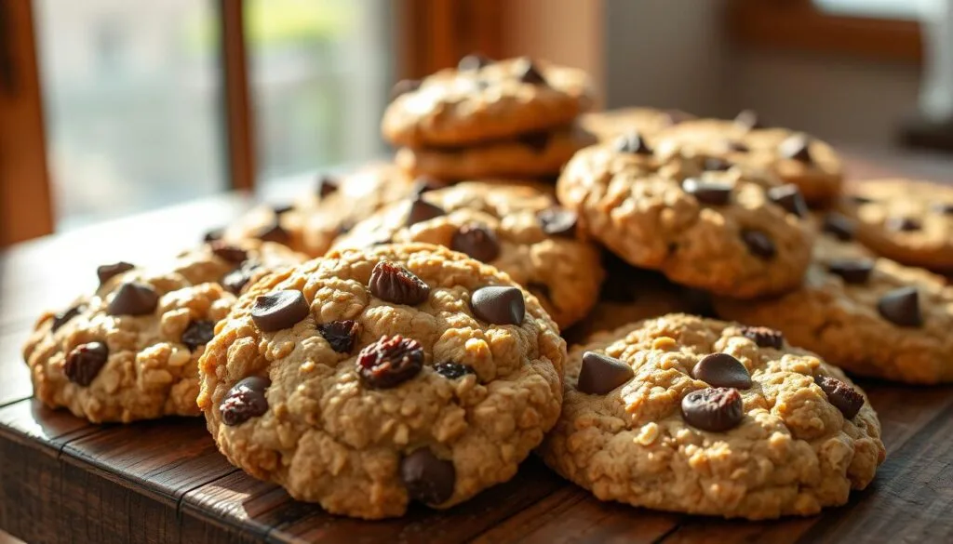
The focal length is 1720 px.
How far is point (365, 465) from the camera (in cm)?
37.5
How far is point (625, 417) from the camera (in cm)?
39.4
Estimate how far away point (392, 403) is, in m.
0.376
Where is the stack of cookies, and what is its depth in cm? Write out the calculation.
Location: (489, 120)
Edge pixels: (383, 131), (591, 105)
Size in pixels = √((591 - 383)² + (131 - 105)²) = 210 px
Real size ≈ 6.6 cm
Depth = focal length · real size / size in pixels = 1720 · 6.6 / 210 = 54.1 cm
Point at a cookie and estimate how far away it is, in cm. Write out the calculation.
Location: (384, 378)
Edge pixels: (201, 392), (561, 366)
Size in pixels = √((561 - 201)² + (392 - 366)²) = 361 px
Real size ≈ 8.1 cm
Depth = focal length · real size / size in pixels = 1720 · 8.1 / 361 = 38.6 cm
